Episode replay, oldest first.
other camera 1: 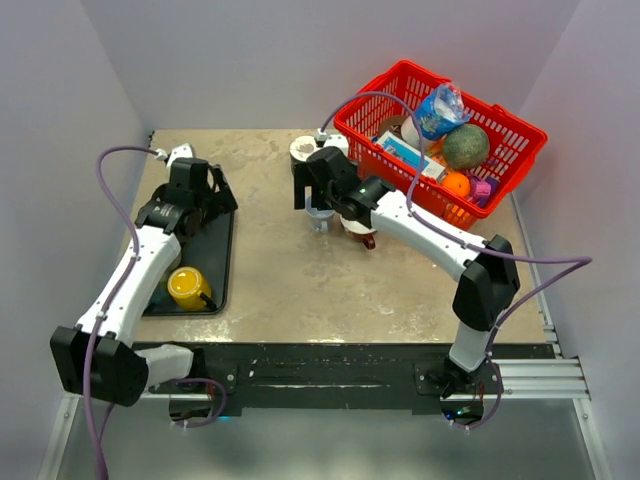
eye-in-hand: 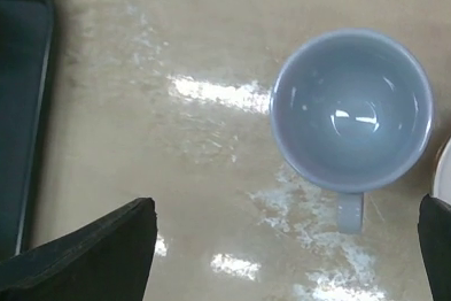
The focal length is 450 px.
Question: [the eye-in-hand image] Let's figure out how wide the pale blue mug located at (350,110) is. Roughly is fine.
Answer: 0.08 metres

